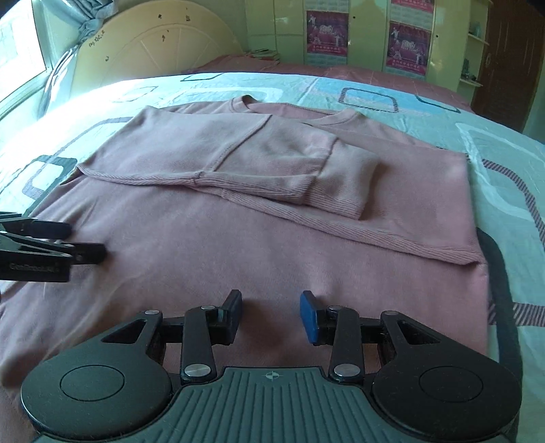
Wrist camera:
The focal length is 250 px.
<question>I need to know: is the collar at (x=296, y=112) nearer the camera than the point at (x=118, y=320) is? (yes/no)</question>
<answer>No</answer>
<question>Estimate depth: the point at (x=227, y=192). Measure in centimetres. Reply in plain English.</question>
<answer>The point at (x=227, y=192) appears at a camera distance of 21.7 cm.</answer>
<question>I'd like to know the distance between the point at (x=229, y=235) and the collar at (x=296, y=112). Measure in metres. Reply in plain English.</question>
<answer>Measured in 3D, the distance from the point at (x=229, y=235) to the collar at (x=296, y=112) is 0.232 m.</answer>
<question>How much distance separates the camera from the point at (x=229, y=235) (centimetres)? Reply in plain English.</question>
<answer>Looking through the camera, the point at (x=229, y=235) is about 19.2 cm away.</answer>
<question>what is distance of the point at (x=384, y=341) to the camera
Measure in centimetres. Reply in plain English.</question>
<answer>Seen from the camera, the point at (x=384, y=341) lies at a depth of 7.6 cm.</answer>
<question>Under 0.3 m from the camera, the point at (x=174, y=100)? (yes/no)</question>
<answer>No</answer>
